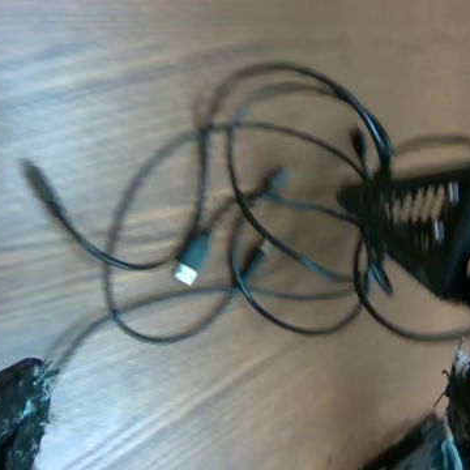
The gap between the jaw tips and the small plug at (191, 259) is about 26 centimeters.
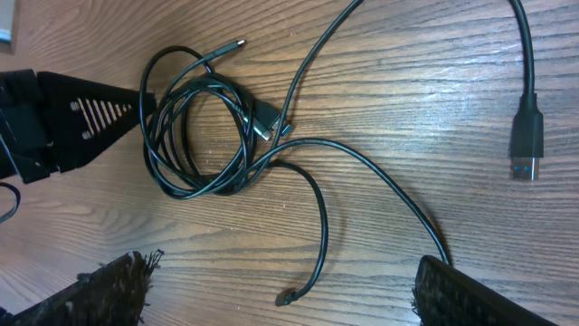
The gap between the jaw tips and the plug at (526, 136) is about 17 centimeters.
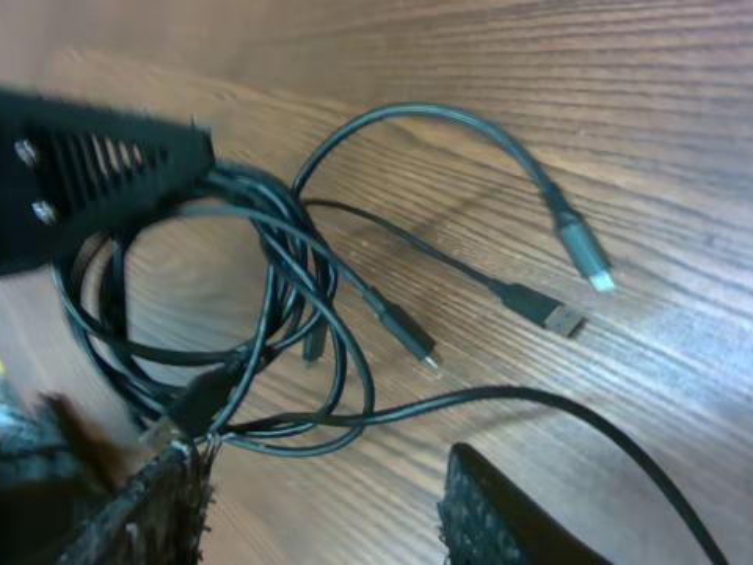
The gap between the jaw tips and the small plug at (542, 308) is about 19 centimeters.
